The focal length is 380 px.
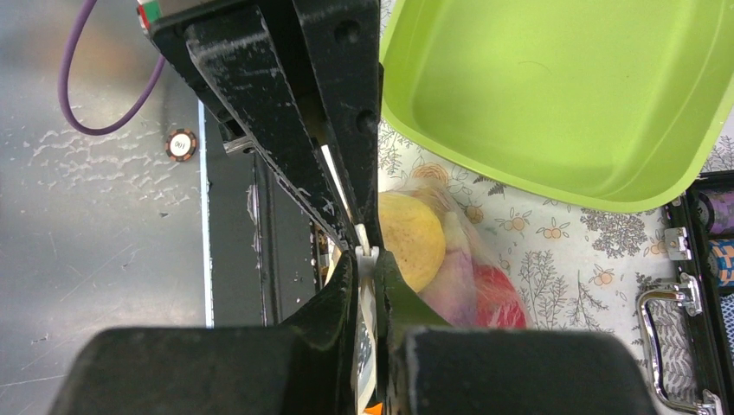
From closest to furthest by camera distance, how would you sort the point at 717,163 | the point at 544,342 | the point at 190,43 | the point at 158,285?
1. the point at 544,342
2. the point at 190,43
3. the point at 717,163
4. the point at 158,285

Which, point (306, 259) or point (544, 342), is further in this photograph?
point (306, 259)

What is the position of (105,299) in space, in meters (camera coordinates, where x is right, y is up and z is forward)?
(-0.310, -0.103, 0.432)

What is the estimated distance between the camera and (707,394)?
0.994 feet

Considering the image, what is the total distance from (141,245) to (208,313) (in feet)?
0.385

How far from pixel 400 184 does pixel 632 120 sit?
23.7 centimetres

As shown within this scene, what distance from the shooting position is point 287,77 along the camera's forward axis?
0.376 ft

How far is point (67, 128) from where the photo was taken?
47.3cm

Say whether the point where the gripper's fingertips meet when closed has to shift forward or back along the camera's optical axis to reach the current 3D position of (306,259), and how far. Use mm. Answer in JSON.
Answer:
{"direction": "forward", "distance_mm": 252}

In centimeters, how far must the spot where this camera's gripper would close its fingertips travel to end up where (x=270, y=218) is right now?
28.6

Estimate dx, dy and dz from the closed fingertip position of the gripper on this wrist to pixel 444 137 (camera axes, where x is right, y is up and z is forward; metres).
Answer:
(0.078, 0.096, 0.243)

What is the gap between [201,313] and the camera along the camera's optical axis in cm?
41.2

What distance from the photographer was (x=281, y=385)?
0.102 ft

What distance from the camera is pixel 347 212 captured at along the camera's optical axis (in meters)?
0.147

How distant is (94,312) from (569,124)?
0.565m

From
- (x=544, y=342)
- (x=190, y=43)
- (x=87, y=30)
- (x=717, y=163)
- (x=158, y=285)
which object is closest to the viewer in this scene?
(x=544, y=342)

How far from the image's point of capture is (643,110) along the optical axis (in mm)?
365

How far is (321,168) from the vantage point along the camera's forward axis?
0.133 metres

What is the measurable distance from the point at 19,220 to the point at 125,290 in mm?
179

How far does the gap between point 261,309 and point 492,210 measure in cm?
26.4

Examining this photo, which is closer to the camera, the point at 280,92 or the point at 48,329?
the point at 280,92

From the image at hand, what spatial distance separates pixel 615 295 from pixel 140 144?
0.546 metres

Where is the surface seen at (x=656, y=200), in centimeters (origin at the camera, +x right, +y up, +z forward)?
(21.8, 0.9, 28.3)

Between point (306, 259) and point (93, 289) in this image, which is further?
point (93, 289)

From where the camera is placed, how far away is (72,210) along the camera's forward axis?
1.494 feet

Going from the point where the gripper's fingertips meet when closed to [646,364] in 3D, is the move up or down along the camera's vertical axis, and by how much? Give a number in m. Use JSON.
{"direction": "down", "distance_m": 0.122}

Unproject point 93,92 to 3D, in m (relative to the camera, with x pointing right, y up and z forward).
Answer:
(-0.355, 0.152, 0.474)
